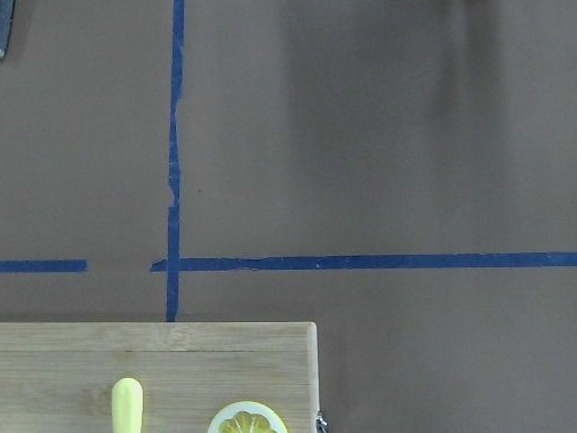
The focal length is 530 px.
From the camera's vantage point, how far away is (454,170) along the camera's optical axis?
1.242 feet

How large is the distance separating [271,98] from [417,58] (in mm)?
115

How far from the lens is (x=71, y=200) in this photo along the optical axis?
17.20 inches

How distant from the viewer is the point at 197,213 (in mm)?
415

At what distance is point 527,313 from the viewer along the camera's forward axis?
0.362 m

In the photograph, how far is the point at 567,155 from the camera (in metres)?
0.364

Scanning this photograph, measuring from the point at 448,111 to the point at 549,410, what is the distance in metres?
0.218

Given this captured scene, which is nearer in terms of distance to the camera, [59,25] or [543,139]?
[543,139]

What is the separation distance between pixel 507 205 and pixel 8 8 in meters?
0.440

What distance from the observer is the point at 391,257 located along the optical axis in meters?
0.383

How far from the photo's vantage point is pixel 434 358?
1.219 feet

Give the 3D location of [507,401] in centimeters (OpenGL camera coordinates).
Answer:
(15.0, -12.6, -36.0)

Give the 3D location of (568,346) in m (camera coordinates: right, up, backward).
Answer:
(0.190, -0.088, -0.355)

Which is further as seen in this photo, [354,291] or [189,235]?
[189,235]

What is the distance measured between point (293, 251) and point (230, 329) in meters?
0.072

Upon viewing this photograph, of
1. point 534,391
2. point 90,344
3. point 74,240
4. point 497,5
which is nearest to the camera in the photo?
point 534,391

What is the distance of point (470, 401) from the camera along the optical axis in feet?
1.197

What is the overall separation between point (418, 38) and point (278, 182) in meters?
0.152

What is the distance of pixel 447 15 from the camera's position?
388mm

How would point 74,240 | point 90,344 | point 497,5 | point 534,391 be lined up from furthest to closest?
point 74,240 → point 90,344 → point 497,5 → point 534,391

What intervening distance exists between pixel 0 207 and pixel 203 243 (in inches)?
7.14

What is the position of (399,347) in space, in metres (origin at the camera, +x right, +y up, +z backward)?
(0.079, -0.093, -0.377)

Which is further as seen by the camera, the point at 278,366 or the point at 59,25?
the point at 59,25
